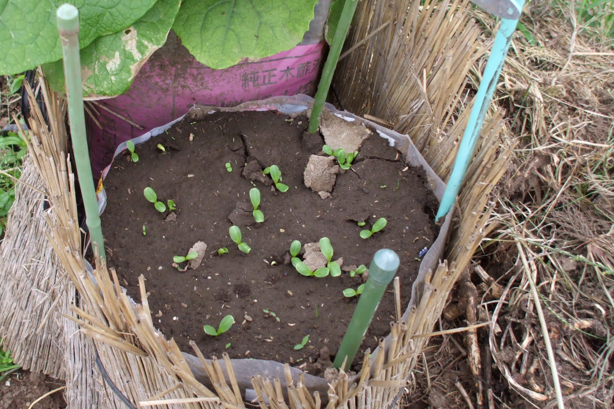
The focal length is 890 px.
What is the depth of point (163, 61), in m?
1.141
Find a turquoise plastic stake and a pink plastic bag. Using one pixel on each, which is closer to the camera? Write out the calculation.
Turquoise plastic stake: at (510, 12), depth ≈ 80.9 cm
Pink plastic bag: at (189, 89), depth ≈ 117.4 cm
Comparison: 80.9 < 117.4
Closer to the camera: turquoise plastic stake
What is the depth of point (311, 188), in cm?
110.1
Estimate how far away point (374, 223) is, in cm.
104.9
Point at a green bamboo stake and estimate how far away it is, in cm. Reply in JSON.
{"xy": [79, 120], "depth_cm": 81.8}
